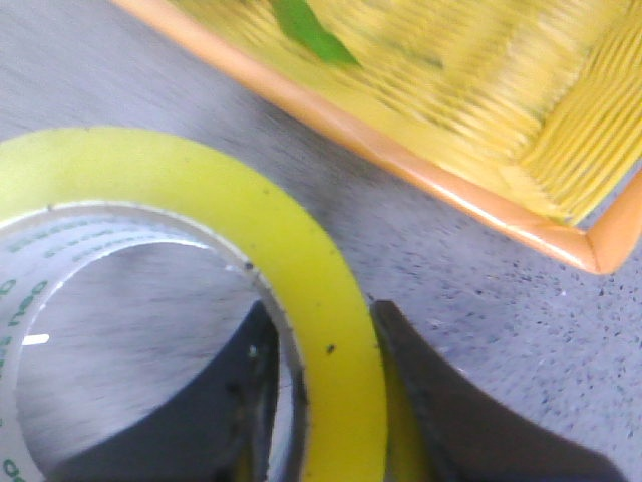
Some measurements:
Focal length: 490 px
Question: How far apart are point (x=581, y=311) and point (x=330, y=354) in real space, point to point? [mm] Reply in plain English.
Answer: Going straight from point (x=581, y=311) to point (x=330, y=354) covers 164 mm.

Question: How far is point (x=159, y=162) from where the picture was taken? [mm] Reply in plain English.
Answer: The photo places point (x=159, y=162) at a depth of 96 mm.

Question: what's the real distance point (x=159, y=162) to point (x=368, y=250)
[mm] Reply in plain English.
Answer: The distance of point (x=159, y=162) from point (x=368, y=250) is about 141 mm.

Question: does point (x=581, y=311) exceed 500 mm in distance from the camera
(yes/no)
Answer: no

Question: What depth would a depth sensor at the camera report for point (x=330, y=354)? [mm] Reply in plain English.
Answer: The distance between the lens and point (x=330, y=354) is 93 mm.

